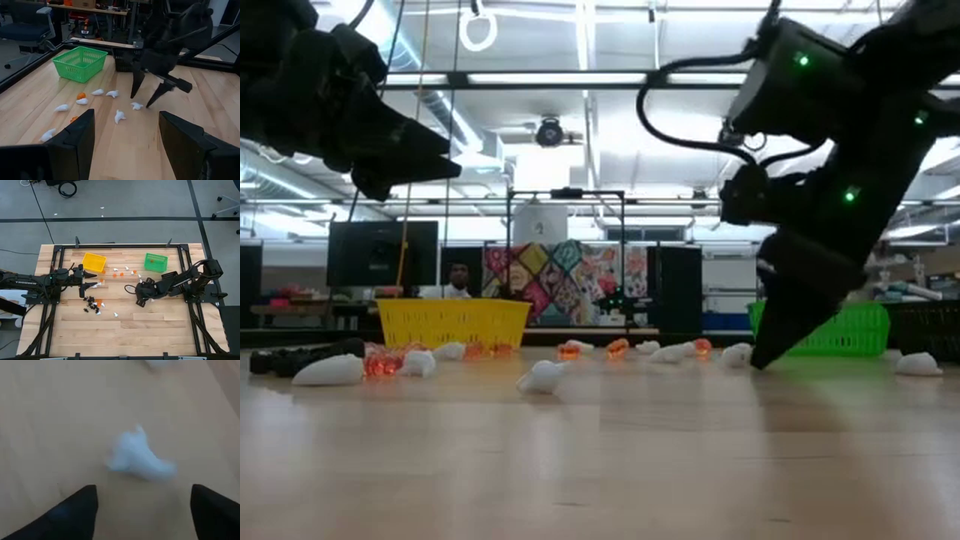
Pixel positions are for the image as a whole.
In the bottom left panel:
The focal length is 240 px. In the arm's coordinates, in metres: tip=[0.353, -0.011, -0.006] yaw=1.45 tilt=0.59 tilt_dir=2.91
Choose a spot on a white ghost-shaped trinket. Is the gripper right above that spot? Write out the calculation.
White ghost-shaped trinket: at (139, 458)
Spot straight below the gripper: (142, 493)
Gap right in the image ~ -0.001 m
Gap up in the image ~ 0.016 m
Image right, in the arm's axes = (cos(yaw), sin(yaw)) = (cos(1.45), sin(1.45)) = (0.121, 0.993)
Image up, in the arm's axes = (-sin(yaw), cos(yaw)) = (-0.993, 0.121)
Move = gap right * image right + gap up * image up = -0.001 * (0.121, 0.993) + 0.016 * (-0.993, 0.121) = (-0.016, 0.001) m
New position = tip + move = (0.353, -0.011) + (-0.016, 0.001) = (0.337, -0.010) m
Distance to move = sqrt((-0.016)**2 + 0.001**2) = 0.016 m
Lined up (within 0.02 m)? 0.016 < 0.02, so yes
